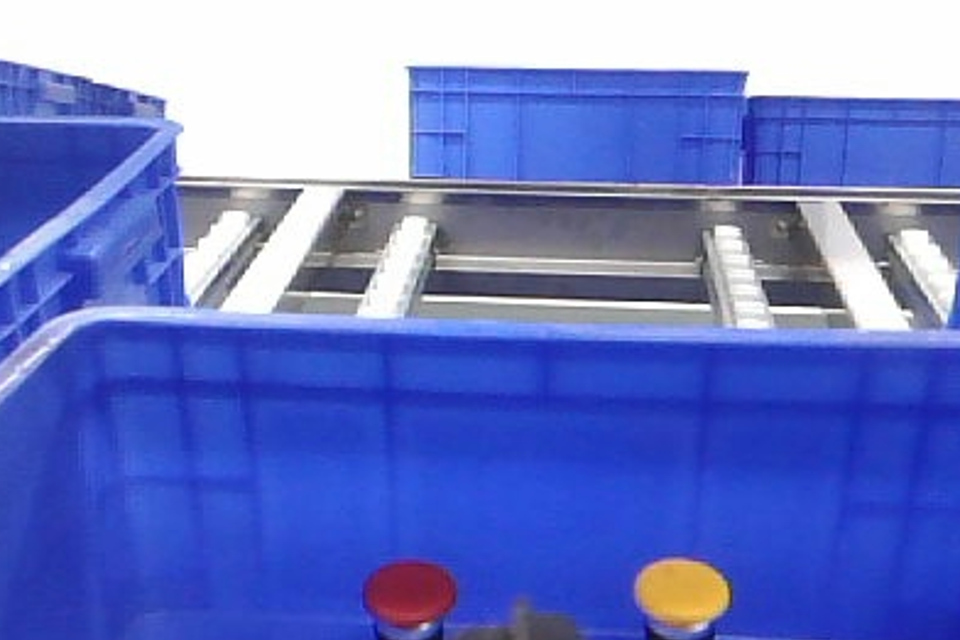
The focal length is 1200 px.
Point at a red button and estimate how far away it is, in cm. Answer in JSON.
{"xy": [407, 594], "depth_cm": 48.8}
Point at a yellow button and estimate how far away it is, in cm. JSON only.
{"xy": [679, 594], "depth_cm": 48.4}
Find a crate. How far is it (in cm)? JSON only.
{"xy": [483, 123], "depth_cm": 151.6}
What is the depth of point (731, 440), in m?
0.527
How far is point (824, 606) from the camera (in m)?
0.561
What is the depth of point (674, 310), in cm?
115.7
